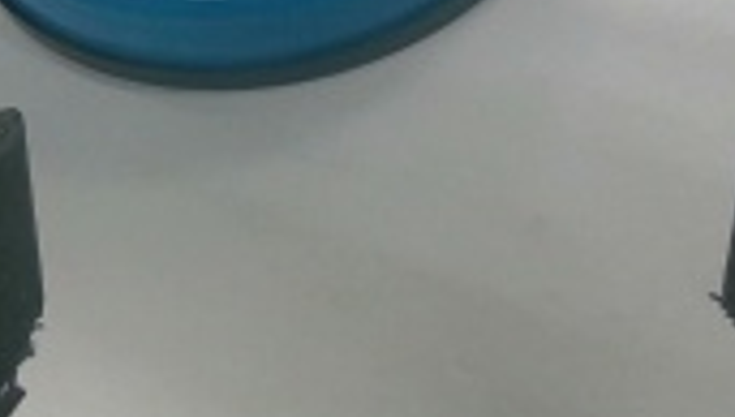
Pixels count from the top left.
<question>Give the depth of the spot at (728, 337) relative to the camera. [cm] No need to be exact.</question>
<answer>15</answer>
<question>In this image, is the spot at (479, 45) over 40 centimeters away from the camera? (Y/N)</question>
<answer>N</answer>
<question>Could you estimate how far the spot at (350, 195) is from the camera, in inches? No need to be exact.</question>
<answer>7</answer>
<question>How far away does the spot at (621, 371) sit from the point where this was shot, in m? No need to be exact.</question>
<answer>0.15</answer>
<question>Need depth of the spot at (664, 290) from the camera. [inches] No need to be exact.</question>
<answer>6</answer>
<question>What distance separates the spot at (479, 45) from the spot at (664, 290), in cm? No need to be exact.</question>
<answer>6</answer>
